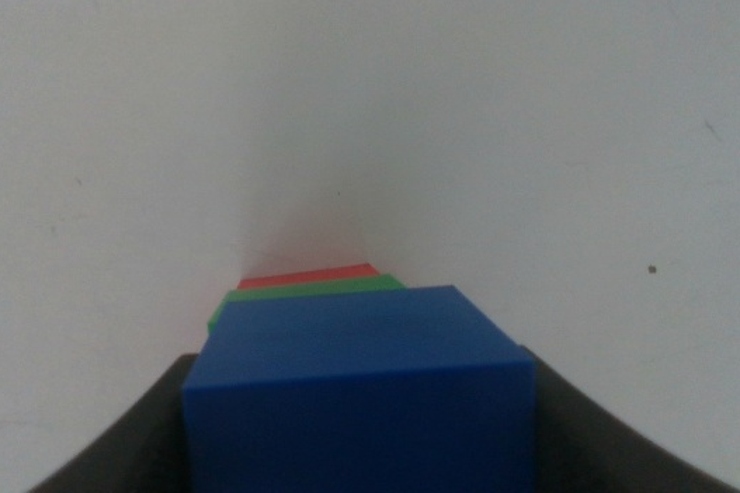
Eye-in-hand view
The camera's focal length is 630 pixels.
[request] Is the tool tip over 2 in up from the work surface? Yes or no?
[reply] Yes
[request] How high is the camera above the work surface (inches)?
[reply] 9.8 in
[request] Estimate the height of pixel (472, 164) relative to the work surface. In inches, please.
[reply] 0.0 in
